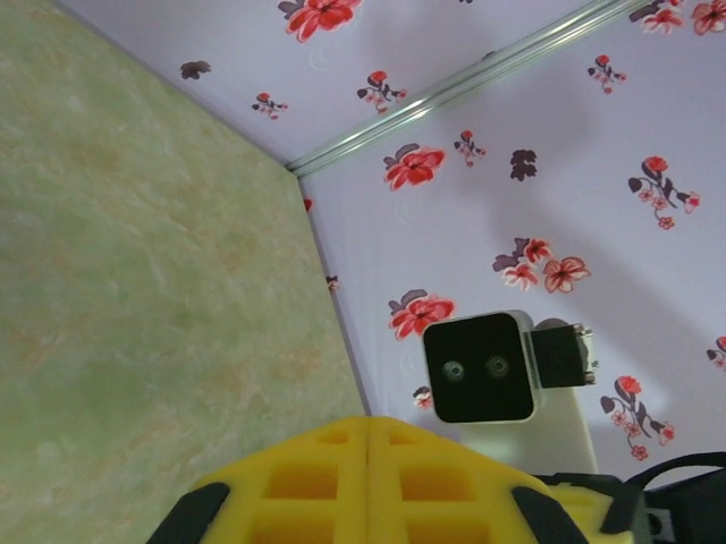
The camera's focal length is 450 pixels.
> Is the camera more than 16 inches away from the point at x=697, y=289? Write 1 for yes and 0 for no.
1
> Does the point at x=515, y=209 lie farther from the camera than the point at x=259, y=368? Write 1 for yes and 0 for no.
1
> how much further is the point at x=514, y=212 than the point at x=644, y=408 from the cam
The gap is 4.4 inches.
